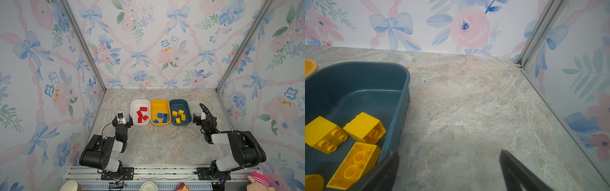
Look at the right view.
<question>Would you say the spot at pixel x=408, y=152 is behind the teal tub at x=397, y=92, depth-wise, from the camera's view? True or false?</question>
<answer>false</answer>
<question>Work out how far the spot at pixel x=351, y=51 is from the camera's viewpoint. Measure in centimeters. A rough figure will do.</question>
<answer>Estimated at 37cm.</answer>
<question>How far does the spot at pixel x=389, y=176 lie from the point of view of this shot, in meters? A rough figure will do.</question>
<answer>0.08m from the camera.</answer>
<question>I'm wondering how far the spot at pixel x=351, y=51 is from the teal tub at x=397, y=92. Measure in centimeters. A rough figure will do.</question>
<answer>I get 28cm.</answer>
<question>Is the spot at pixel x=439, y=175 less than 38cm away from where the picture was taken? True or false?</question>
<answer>true</answer>
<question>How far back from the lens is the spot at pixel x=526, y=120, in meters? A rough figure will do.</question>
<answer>That's 0.23m.</answer>
